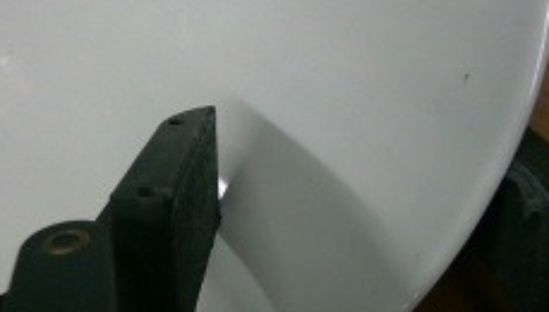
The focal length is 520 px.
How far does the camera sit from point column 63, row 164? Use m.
about 0.117 m
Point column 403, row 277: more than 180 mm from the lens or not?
no
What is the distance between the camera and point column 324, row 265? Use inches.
about 3.8 in
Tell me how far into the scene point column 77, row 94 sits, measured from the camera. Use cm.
about 12.1 cm
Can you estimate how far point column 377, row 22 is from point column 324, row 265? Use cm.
about 4.5 cm
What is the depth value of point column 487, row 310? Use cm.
about 10.4 cm
